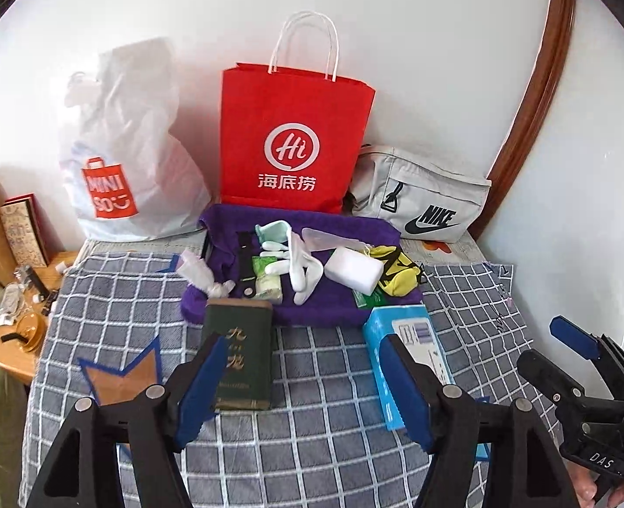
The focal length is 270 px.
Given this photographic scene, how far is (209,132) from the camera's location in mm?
453

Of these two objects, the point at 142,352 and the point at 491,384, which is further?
the point at 491,384

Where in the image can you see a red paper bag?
(292,140)

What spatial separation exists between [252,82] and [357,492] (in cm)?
54.5

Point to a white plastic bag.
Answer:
(129, 162)

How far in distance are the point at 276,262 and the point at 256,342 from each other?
0.432 ft

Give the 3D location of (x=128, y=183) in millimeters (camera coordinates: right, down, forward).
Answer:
(-247, -99, 294)

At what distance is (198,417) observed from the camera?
71 mm

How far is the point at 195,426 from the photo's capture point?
6.8 cm

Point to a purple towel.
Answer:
(342, 306)

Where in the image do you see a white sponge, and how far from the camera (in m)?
(353, 268), 0.404 m

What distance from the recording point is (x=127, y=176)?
0.28 m

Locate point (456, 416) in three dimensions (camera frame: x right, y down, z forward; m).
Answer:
(0.044, 0.048, 0.061)

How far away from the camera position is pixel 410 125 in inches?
20.83

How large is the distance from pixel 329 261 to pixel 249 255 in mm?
124

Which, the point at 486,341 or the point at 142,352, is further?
the point at 486,341

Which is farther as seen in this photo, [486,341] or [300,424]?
[486,341]

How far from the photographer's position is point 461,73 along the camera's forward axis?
435 millimetres

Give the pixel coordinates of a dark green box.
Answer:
[242,354]

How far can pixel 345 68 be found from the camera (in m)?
0.42

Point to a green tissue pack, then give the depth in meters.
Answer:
(268,277), 0.375 meters

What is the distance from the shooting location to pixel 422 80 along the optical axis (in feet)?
1.48

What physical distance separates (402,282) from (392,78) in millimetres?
406
